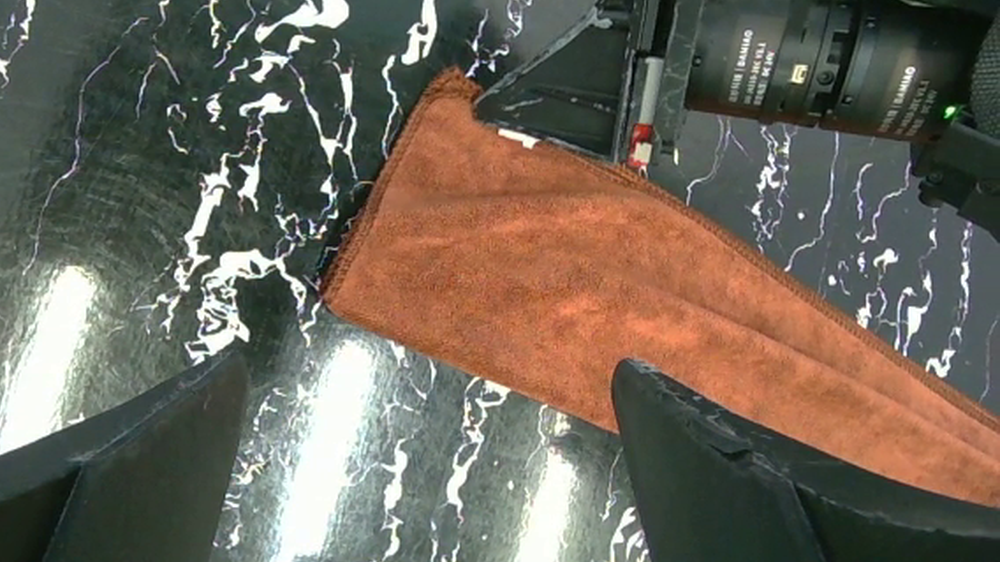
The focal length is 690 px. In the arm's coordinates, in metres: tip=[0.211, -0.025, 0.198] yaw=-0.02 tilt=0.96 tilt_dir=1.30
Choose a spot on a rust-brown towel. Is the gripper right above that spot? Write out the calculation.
Rust-brown towel: at (532, 266)
Spot straight below the gripper: (298, 338)
Gap right in the image ≈ 0.123 m
Gap up in the image ≈ 0.038 m
Image right, in the arm's axes = (cos(yaw), sin(yaw)) = (cos(-0.02), sin(-0.02)) = (1.000, -0.020)
Image up, in the arm's axes = (-sin(yaw), cos(yaw)) = (0.020, 1.000)
Move = gap right · image right + gap up · image up = 0.123 · (1.000, -0.020) + 0.038 · (0.020, 1.000) = (0.124, 0.036) m
Goal = tip + move = (0.211, -0.025) + (0.124, 0.036) = (0.335, 0.011) m
Length of the move = √(0.124² + 0.036²) = 0.129 m
Lined up (within 0.02 m)? 0.129 ≥ 0.02, so no
